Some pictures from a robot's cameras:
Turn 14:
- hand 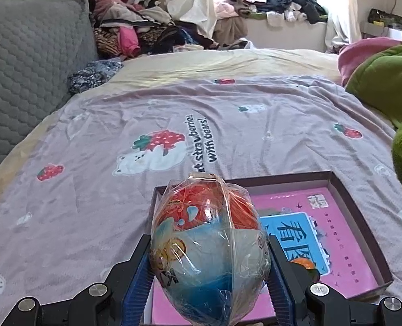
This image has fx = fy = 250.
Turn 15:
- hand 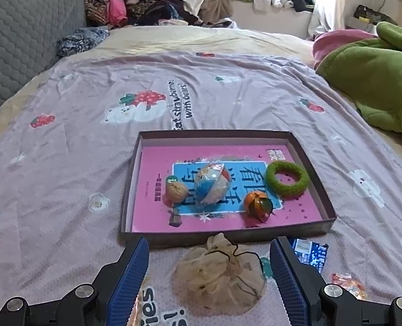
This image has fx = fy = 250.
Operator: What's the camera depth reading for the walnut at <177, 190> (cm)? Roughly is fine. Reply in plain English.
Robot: The walnut at <177, 190> is at a depth of 36 cm.
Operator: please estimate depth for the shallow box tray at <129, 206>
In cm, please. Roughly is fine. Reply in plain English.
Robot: The camera is separated from the shallow box tray at <129, 206> by 35 cm.
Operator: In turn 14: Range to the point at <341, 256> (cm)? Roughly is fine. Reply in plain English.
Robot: The point at <341, 256> appears at a camera distance of 28 cm.
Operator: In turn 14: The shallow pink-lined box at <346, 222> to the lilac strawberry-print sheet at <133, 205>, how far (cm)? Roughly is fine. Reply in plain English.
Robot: The real-world distance between the shallow pink-lined box at <346, 222> and the lilac strawberry-print sheet at <133, 205> is approximately 34 cm.
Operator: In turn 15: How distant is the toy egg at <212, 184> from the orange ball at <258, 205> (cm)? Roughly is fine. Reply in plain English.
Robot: The distance from the orange ball at <258, 205> to the toy egg at <212, 184> is 7 cm.
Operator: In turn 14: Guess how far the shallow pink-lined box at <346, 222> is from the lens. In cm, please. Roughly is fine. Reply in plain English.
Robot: The shallow pink-lined box at <346, 222> appears at a camera distance of 33 cm.
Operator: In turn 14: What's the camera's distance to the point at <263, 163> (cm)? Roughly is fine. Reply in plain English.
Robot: The estimated depth of the point at <263, 163> from the camera is 47 cm.
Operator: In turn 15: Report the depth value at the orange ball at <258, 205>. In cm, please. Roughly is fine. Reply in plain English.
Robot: The orange ball at <258, 205> lies at roughly 34 cm from the camera.
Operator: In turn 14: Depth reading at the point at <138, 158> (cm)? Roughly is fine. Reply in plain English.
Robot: The z-distance from the camera to the point at <138, 158> is 51 cm.
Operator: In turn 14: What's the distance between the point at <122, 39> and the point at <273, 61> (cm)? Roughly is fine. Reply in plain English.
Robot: Between the point at <122, 39> and the point at <273, 61>, the distance is 101 cm.
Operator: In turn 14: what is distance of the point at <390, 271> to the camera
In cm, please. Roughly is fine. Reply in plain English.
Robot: The distance from the camera to the point at <390, 271> comes out to 22 cm.
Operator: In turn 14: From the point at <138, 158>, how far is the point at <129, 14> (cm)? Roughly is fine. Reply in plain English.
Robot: The point at <129, 14> lies at a distance from the point at <138, 158> of about 156 cm.
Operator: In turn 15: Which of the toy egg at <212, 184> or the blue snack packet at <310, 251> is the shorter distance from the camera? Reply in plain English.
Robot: Of the toy egg at <212, 184> and the blue snack packet at <310, 251>, the shallower in depth is the blue snack packet.
